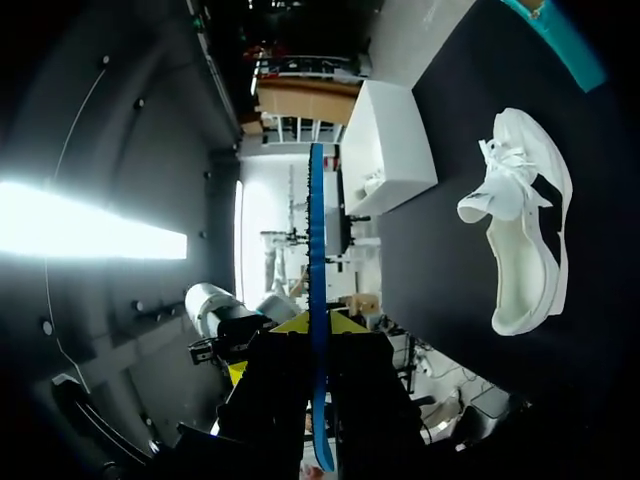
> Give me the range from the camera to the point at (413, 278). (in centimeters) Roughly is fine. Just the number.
56
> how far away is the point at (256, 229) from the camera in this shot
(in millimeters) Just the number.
4646
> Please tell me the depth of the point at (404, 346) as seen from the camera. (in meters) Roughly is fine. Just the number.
1.69
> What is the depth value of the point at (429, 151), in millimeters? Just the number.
433
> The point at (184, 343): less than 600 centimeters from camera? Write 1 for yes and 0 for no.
1
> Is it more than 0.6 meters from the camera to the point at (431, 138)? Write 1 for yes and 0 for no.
0
